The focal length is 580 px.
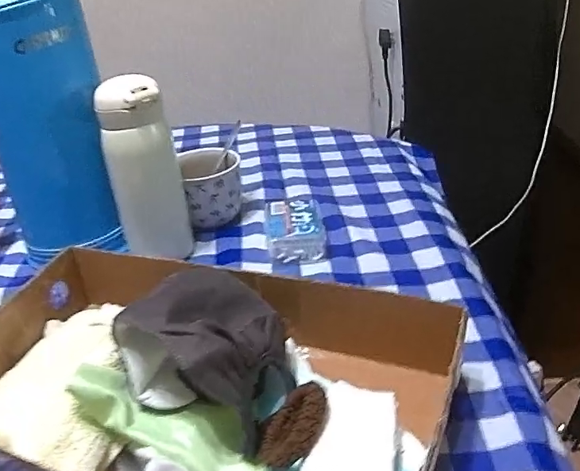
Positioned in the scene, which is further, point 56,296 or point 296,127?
point 296,127

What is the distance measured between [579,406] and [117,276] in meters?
0.62

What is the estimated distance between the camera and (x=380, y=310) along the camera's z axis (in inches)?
16.56

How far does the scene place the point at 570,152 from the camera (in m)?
2.74

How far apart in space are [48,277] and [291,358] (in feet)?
0.72

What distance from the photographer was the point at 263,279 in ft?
1.46

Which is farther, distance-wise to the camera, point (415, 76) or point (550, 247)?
point (550, 247)

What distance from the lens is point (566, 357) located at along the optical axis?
1.51m

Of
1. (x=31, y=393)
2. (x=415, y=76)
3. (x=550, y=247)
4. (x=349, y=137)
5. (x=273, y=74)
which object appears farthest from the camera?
(x=550, y=247)

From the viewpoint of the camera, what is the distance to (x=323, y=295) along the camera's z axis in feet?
1.42

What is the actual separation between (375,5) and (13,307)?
913 millimetres

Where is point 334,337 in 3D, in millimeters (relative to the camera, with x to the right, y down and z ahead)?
(35, 76, 448)

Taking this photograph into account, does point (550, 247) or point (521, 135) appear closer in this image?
point (521, 135)

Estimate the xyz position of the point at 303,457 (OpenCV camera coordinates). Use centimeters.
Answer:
(1.1, 13.0, 33.6)

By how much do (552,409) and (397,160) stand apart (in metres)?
0.41

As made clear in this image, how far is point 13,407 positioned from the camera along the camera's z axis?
361 mm

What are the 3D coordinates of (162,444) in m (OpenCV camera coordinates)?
(-0.074, 0.124, 0.332)

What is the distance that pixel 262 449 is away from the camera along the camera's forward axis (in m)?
0.35

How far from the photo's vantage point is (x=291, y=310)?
17.70 inches

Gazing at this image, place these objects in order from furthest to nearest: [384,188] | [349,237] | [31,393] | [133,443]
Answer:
[384,188] → [349,237] → [31,393] → [133,443]

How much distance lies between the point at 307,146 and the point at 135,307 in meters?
0.53

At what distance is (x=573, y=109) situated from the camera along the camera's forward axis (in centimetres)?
264.7

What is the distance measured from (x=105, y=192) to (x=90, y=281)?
116mm
